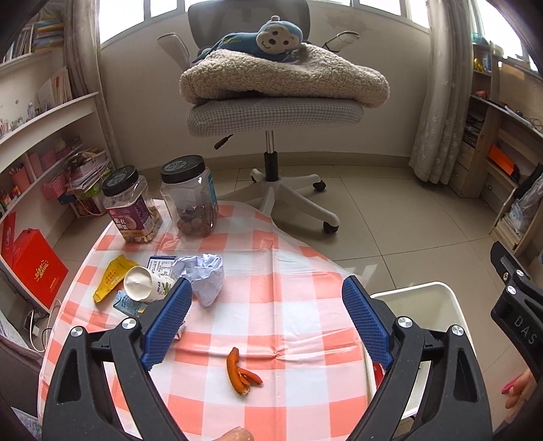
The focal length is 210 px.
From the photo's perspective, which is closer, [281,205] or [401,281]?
[401,281]

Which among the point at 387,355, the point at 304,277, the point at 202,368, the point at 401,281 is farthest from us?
the point at 401,281

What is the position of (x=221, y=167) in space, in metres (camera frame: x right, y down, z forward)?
(-0.296, -0.369, 1.285)

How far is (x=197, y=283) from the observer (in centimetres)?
28.8

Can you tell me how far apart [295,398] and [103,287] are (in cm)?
41.7

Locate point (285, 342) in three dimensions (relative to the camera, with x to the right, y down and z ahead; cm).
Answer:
(2.6, 17.0, 26.6)

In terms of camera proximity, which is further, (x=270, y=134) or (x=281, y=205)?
(x=281, y=205)

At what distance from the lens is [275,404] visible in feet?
0.644

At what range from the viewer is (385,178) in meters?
1.122

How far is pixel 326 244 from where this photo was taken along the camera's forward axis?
76.3cm

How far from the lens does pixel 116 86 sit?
2.730 ft

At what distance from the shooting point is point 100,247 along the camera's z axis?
0.432 metres

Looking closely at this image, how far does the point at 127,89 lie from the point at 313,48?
3.773 ft

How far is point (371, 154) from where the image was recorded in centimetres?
121.4

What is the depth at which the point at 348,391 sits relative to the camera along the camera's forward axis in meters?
0.198

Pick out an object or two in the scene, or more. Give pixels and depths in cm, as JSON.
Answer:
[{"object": "checked tablecloth", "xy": [288, 322], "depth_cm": 29.1}, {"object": "orange peel", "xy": [241, 373], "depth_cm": 21.9}, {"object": "yellow wrapper", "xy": [110, 278], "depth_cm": 34.8}, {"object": "office chair", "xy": [271, 112], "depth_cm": 39.8}, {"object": "white cup", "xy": [145, 283], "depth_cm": 26.3}, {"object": "small blue carton", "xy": [131, 302], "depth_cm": 25.7}]

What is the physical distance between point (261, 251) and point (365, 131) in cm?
115.9

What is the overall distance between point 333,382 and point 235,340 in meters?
0.155
